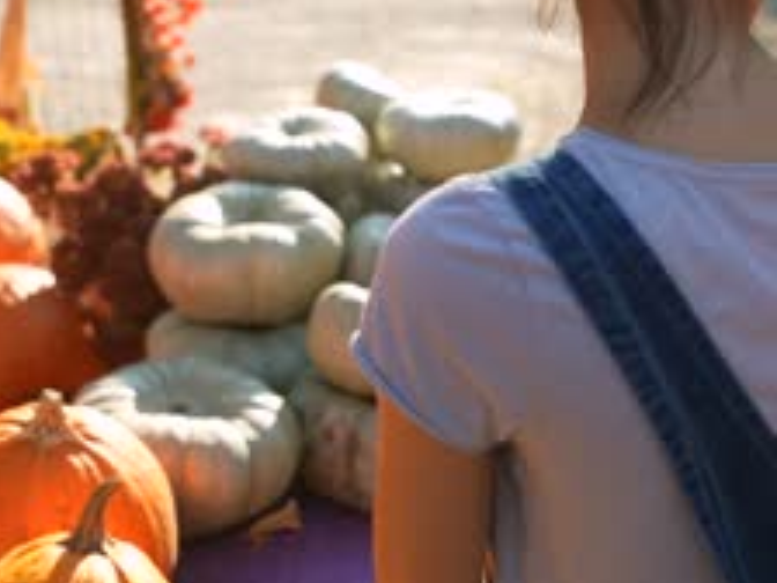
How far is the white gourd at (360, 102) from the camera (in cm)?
312.9
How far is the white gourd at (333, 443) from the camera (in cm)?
230.9
